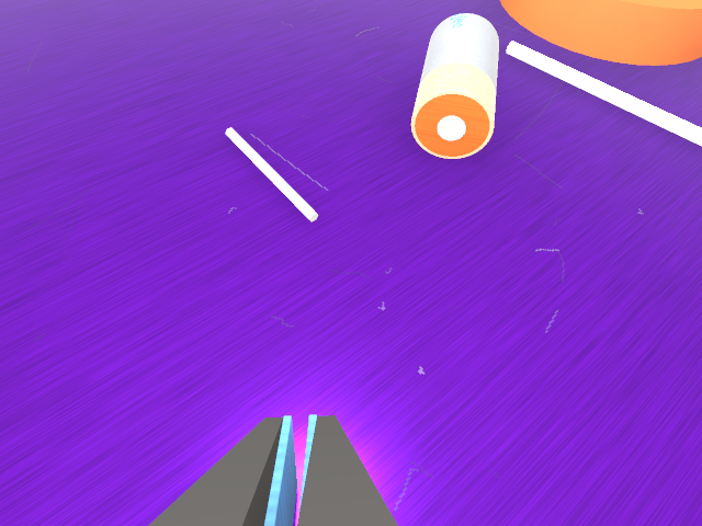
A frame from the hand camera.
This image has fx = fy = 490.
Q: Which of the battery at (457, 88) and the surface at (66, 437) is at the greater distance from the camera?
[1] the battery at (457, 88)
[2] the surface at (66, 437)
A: 1
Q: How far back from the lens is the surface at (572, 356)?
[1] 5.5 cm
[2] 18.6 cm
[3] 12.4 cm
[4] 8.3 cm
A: 3
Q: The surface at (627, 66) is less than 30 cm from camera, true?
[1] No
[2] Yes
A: 2
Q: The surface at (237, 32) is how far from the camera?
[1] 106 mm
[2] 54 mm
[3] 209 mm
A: 3
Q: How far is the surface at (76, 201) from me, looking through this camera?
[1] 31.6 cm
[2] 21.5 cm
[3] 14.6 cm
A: 3
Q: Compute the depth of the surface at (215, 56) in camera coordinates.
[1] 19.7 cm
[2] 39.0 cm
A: 1
